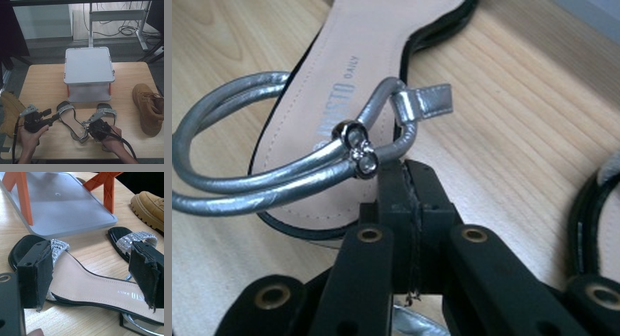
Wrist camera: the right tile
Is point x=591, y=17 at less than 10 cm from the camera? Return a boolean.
False
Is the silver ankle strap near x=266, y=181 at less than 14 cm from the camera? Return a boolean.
True
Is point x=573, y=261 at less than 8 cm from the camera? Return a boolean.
False
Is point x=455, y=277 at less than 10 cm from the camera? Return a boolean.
True
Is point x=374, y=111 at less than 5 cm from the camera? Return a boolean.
False
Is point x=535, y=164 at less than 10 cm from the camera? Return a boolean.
False
